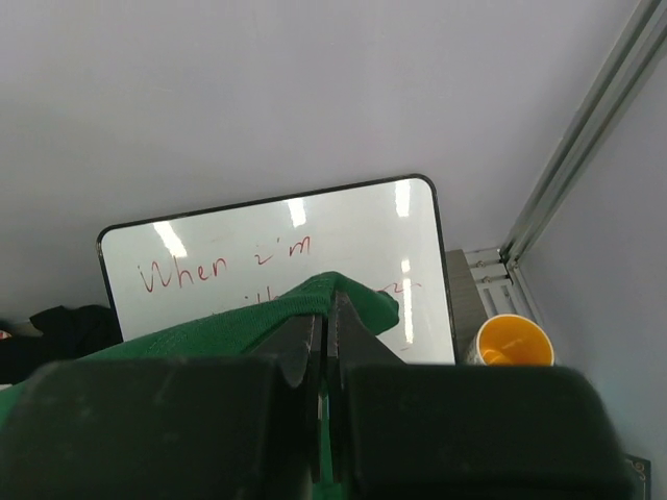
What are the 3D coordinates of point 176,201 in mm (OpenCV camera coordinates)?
(-186, -56, 478)

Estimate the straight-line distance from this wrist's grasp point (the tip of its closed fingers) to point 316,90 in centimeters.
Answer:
28.4

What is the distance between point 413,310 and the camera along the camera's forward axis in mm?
512

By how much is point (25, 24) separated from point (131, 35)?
7.0cm

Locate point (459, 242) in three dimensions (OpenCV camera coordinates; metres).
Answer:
(0.202, -0.012, 0.664)

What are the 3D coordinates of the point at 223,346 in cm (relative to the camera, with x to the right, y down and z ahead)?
(-3.7, 3.2, 13.5)

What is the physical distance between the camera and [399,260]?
1.654 feet

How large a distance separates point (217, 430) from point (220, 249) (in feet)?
1.580

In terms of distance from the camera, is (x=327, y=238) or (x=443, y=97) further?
(x=327, y=238)

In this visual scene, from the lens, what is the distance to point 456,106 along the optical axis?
1.387 ft

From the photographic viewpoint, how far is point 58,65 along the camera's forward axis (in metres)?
0.321

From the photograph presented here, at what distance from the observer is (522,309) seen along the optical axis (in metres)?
0.645

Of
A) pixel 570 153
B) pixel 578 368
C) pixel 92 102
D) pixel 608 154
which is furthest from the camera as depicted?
pixel 578 368

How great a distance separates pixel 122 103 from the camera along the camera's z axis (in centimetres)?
35.9

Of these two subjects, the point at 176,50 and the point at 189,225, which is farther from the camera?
the point at 189,225

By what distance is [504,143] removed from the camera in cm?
48.1

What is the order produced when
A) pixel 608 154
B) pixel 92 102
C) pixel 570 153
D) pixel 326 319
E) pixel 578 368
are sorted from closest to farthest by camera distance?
pixel 326 319
pixel 92 102
pixel 608 154
pixel 570 153
pixel 578 368

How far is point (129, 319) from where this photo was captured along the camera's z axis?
502mm

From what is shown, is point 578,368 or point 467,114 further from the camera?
point 578,368

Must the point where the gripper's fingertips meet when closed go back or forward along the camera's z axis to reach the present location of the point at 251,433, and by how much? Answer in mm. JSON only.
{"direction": "back", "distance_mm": 116}

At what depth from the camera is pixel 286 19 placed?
1.046ft

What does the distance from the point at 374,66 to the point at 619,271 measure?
1.192 feet

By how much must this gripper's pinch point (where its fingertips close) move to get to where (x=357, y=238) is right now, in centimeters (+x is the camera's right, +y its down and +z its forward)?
(3.1, -3.2, 34.9)

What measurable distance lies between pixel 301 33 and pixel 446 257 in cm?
44.6

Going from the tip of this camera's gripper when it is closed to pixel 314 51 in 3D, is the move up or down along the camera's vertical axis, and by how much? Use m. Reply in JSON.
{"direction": "up", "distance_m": 0.187}

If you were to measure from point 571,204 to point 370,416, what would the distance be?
587mm

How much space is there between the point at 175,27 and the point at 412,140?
25.7 centimetres
